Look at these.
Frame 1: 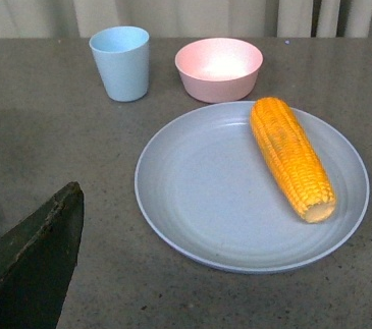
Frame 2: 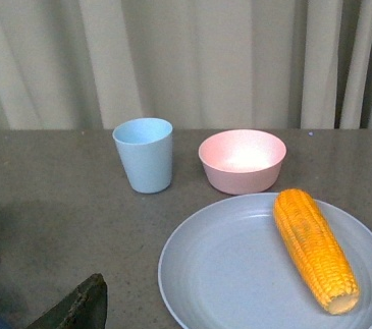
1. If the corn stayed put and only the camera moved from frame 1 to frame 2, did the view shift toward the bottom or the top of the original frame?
the top
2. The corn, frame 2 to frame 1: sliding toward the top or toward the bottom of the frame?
toward the top
